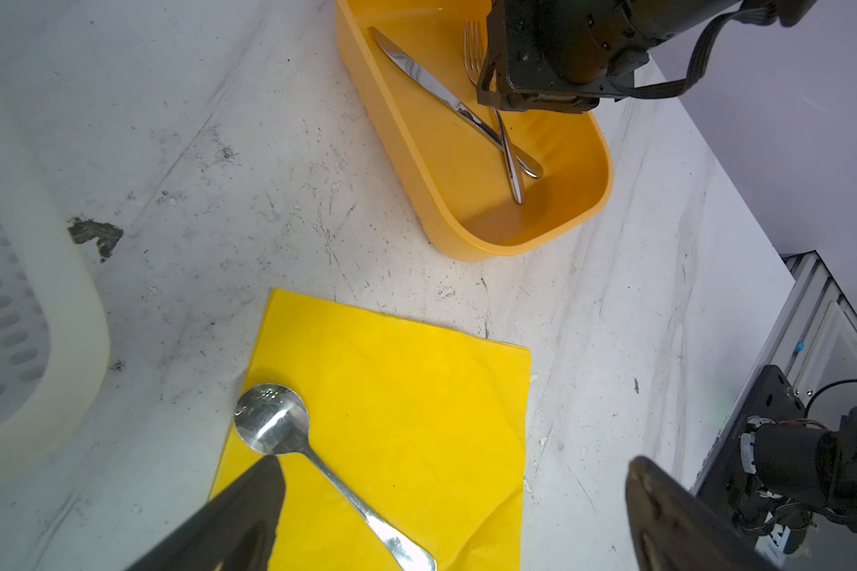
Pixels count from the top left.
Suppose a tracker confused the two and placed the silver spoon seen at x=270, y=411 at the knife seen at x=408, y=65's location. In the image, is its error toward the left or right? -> right
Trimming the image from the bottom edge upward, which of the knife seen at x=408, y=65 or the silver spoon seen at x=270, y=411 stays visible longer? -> the knife
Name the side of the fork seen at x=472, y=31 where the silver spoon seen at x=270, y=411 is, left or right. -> left
